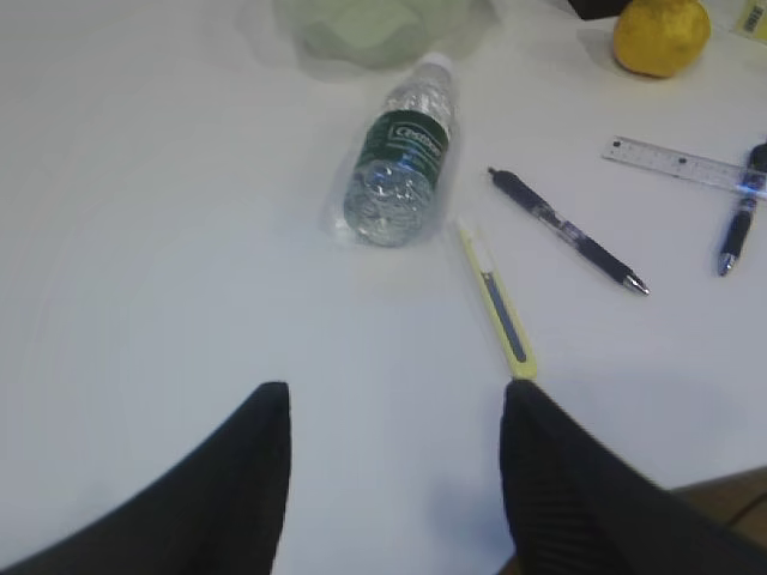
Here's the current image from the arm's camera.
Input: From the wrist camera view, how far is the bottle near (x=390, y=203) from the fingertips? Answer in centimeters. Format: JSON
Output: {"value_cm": 27.5}
